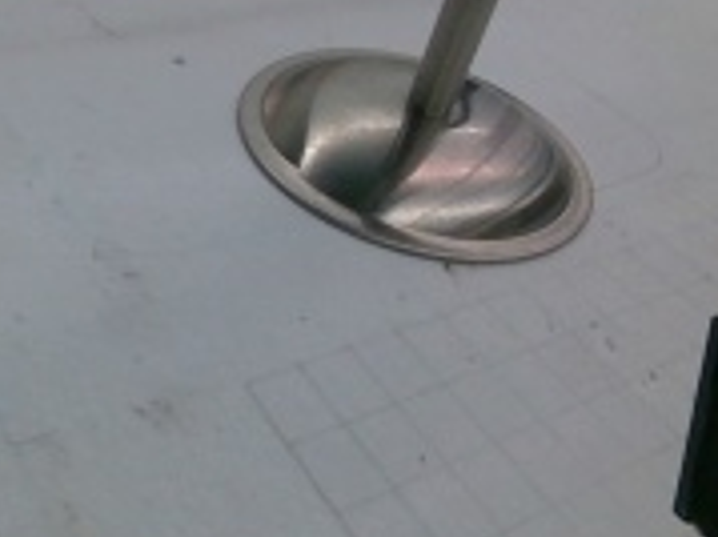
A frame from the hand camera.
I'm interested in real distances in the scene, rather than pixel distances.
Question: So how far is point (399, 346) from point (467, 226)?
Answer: About 7 cm.

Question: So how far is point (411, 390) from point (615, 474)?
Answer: About 6 cm.

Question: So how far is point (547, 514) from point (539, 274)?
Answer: About 11 cm.

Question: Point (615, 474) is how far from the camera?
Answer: About 28 cm.

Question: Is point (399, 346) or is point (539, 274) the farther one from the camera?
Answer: Point (539, 274).

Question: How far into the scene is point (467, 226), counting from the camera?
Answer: About 34 cm.

